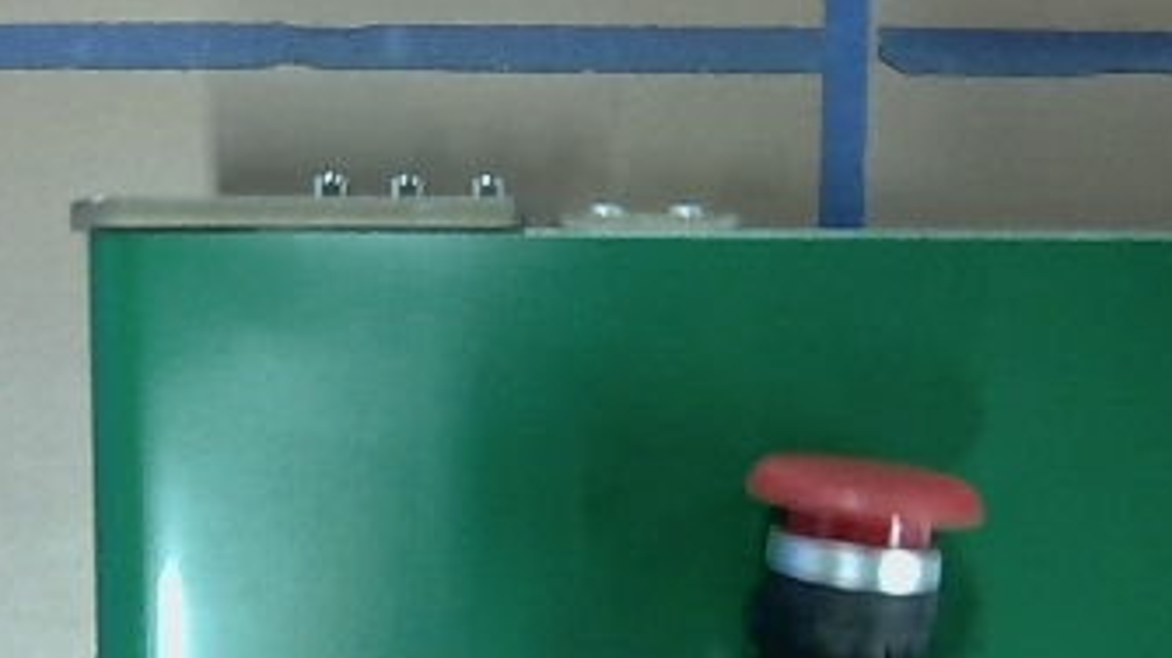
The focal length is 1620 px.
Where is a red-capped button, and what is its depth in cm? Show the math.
Pixel: (834, 498)
Opposite edges: (750, 483), (981, 521)
Size in pixels = √((981 − 750)² + (521 − 483)²) = 234 px
Real size ≈ 4.2 cm
Depth = focal length × real size / size in pixels = 1620 × 4.2 / 234 = 29.1 cm
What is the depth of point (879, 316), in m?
0.290
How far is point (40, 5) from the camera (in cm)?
35.5
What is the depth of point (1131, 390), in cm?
29.1
